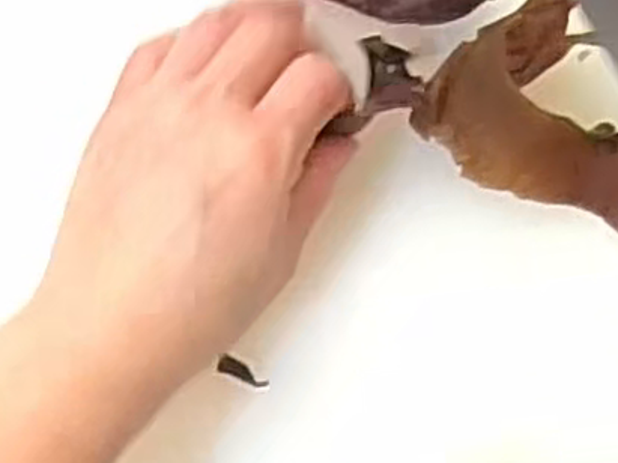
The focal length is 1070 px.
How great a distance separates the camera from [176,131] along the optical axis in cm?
30.6

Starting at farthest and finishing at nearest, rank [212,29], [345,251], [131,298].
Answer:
[345,251] → [212,29] → [131,298]

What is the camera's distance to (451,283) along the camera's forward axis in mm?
372

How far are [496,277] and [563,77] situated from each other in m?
0.073

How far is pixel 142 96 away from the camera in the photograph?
1.069 feet

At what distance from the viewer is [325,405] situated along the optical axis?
37.7 cm

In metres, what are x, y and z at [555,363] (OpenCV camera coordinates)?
(0.085, 0.045, 0.369)

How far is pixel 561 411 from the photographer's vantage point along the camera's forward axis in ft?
1.218

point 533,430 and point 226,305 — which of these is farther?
point 533,430

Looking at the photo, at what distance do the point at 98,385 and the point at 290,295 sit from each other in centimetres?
9.2

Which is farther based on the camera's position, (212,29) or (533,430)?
(533,430)

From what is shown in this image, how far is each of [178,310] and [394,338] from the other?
10.0 centimetres

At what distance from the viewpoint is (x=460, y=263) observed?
370 millimetres

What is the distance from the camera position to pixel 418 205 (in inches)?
14.46

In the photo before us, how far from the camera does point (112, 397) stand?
29.8 centimetres

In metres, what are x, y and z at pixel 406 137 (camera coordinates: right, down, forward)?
(0.033, -0.032, 0.361)

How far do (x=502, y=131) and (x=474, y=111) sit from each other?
12 mm

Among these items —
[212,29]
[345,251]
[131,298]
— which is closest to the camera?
[131,298]

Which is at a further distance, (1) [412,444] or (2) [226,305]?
(1) [412,444]

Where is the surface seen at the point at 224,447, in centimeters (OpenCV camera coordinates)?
(-2.9, 7.3, 37.1)

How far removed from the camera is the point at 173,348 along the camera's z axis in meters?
0.306

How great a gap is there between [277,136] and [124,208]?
48 millimetres

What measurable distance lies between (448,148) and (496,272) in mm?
47
